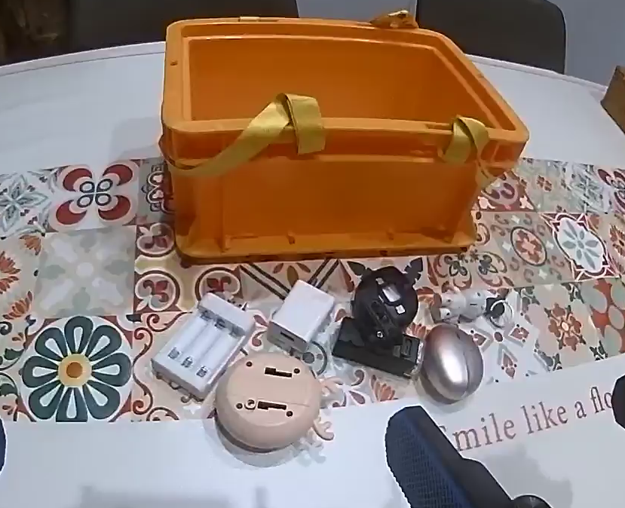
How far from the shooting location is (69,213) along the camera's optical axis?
0.41m

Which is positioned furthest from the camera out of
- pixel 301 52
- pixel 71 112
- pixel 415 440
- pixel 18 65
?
pixel 18 65

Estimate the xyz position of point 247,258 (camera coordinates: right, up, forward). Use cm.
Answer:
(-5.7, -0.4, 40.8)

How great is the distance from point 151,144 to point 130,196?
0.09 metres

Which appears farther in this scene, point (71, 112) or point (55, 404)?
point (71, 112)

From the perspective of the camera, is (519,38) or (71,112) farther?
(519,38)

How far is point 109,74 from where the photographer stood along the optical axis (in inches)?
23.00

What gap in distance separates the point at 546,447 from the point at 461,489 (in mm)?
336

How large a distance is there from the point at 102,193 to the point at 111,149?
7.3 centimetres

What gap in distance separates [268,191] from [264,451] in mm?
194

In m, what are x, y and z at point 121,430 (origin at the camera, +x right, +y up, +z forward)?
(-0.133, -0.128, 0.295)

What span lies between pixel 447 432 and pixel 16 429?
33.3 centimetres

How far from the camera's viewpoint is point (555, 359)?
0.40 metres

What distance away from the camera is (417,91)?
1.638 ft

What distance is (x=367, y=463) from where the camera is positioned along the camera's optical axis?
31.3 cm

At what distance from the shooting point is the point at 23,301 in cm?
34.2

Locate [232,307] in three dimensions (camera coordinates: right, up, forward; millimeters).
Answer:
(-62, -42, 356)

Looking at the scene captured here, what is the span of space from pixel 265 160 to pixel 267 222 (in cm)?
8.3

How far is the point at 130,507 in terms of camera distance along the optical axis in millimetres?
263

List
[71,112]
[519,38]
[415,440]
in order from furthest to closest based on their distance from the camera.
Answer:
[519,38], [71,112], [415,440]

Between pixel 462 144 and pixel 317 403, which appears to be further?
pixel 462 144

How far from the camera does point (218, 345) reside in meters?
0.34

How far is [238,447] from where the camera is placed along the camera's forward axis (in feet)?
1.00
